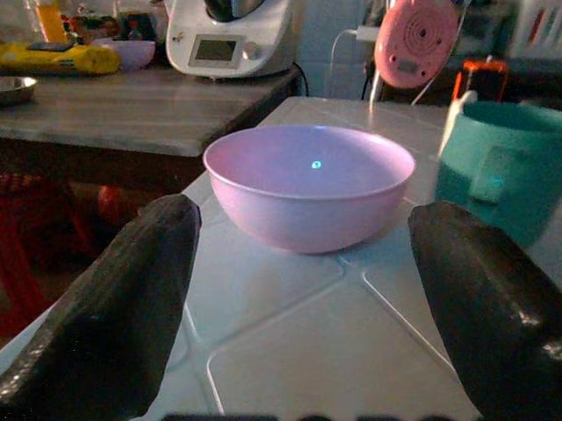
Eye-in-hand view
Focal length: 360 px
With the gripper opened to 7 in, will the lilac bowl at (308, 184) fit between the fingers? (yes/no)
yes

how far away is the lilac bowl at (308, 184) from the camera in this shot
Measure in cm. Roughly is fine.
The camera is 30 cm from the lilac bowl at (308, 184).

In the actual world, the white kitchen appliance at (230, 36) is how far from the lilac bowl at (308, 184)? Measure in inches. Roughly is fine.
The distance is about 25 in.

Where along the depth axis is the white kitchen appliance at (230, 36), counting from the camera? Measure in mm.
The camera is 812 mm from the white kitchen appliance at (230, 36).

